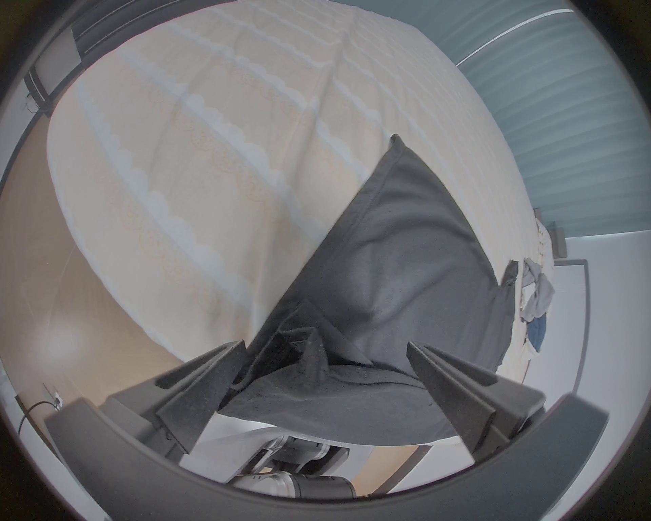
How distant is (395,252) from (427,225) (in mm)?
62

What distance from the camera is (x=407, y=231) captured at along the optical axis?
0.545 ft

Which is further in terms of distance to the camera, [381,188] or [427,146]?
[427,146]

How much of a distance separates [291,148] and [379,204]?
0.091m

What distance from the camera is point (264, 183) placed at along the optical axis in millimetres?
120

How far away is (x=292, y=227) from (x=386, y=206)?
91 mm

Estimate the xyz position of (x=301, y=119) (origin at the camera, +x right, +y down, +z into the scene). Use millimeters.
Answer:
(-20, -126, 132)

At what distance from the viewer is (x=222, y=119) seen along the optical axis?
0.106 meters

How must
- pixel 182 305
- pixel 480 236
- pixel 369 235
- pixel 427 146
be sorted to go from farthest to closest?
pixel 480 236 > pixel 427 146 > pixel 369 235 > pixel 182 305

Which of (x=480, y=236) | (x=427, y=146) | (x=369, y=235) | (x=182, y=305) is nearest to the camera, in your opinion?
(x=182, y=305)

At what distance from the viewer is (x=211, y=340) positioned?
10.5 cm

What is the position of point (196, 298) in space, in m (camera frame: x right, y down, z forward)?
(-0.086, 0.026, 0.101)

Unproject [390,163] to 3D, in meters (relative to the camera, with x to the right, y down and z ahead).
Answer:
(0.069, -0.100, 0.162)

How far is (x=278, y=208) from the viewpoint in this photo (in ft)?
0.407

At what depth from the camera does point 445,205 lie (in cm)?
19.4

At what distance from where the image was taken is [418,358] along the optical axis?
0.078 meters

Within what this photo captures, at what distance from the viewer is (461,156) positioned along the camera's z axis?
0.247 metres

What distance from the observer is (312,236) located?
0.442 feet

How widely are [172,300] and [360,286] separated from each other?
0.466 feet

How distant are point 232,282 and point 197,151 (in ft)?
0.334

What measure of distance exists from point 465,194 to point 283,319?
0.330m

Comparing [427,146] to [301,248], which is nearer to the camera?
[301,248]
